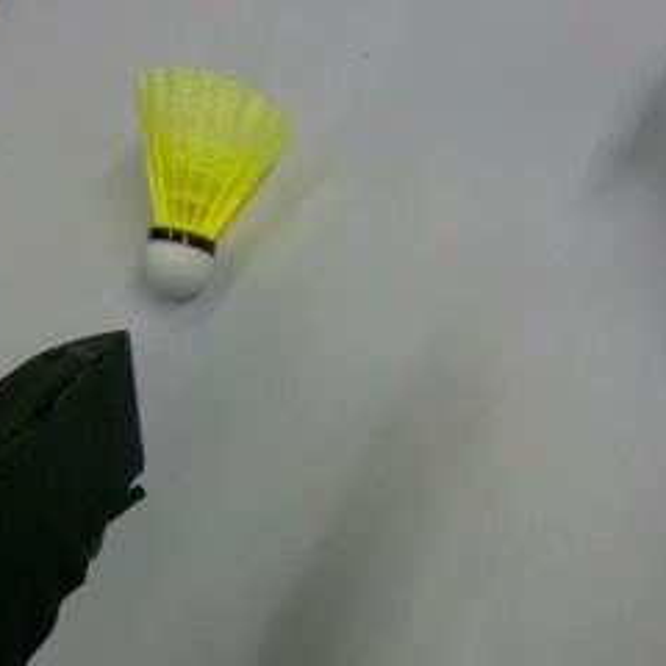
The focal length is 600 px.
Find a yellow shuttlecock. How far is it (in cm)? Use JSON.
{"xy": [215, 129], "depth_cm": 22.9}
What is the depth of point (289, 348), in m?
0.244
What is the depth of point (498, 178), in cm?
28.8
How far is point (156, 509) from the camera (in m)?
0.213
